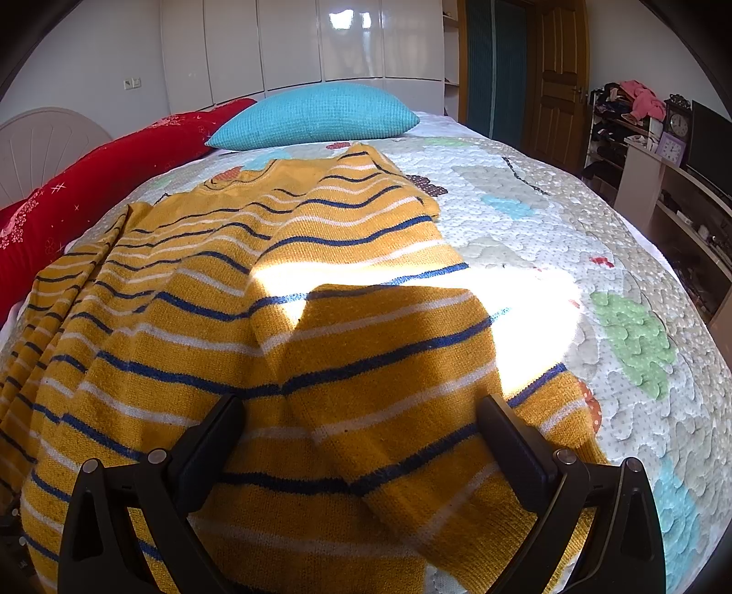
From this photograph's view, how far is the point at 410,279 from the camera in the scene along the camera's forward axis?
145 mm

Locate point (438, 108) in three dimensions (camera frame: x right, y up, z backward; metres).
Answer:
(0.564, 1.519, -1.594)

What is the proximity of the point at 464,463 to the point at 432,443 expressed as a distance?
14 millimetres

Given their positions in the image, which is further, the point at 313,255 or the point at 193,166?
the point at 193,166

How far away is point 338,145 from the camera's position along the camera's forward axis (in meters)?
0.412

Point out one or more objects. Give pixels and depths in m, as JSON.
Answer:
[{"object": "pastel quilted bedspread", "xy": [594, 219], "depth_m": 0.223}, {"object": "turquoise waffle-knit pillow", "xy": [320, 114], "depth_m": 0.436}]

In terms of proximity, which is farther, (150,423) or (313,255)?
(313,255)

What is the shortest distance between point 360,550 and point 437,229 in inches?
6.89

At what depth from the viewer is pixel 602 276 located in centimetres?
15.7

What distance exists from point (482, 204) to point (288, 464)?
261 millimetres

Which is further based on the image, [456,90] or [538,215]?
[456,90]

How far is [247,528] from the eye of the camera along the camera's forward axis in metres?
0.070

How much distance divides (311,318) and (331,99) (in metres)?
0.518

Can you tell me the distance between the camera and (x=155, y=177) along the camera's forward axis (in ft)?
1.631

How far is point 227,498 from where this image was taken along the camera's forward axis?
7.8 centimetres

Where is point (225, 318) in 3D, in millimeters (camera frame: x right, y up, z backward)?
(-71, -2, -134)

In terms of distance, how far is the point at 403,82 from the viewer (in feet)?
4.745

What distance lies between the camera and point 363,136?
0.472m
